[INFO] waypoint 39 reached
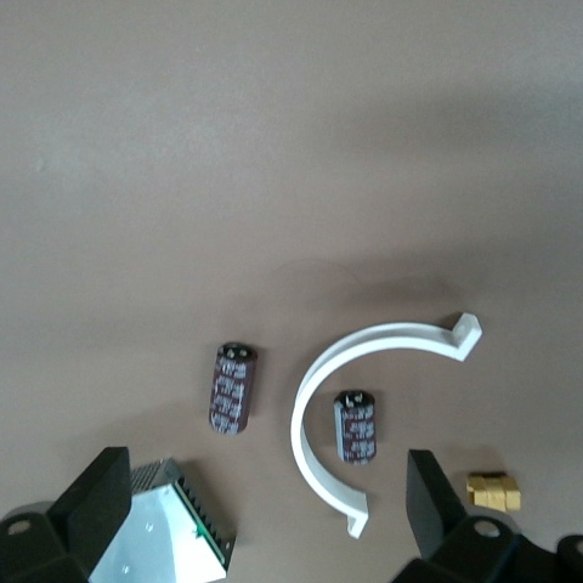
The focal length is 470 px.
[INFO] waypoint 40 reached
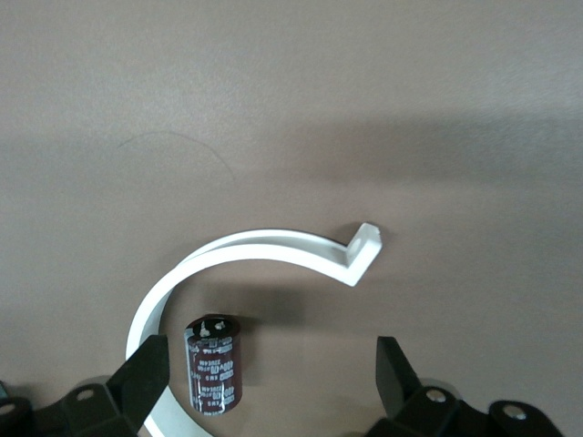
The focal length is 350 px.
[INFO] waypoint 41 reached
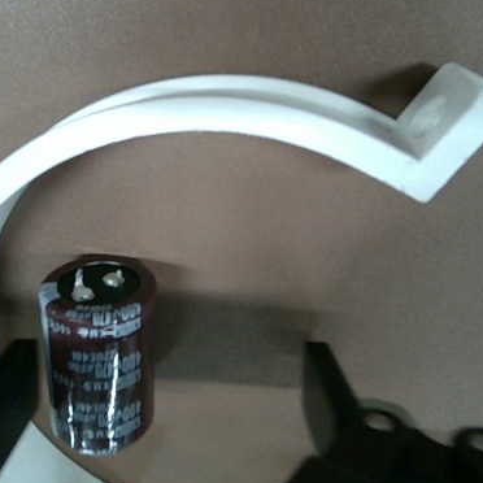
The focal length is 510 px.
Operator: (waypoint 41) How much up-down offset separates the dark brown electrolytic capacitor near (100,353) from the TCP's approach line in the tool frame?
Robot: Relative to where the jaws point in the wrist view, the dark brown electrolytic capacitor near (100,353) is 0.024 meters up.
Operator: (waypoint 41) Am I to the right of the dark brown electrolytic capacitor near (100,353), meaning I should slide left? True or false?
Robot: true
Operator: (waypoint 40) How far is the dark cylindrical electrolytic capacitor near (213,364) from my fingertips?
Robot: Distance from the claw tips to the dark cylindrical electrolytic capacitor near (213,364) is estimated at 0.039 meters.
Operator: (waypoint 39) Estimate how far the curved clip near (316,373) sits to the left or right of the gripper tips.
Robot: The off-center distance of the curved clip near (316,373) from the gripper centerline is 0.023 meters right.
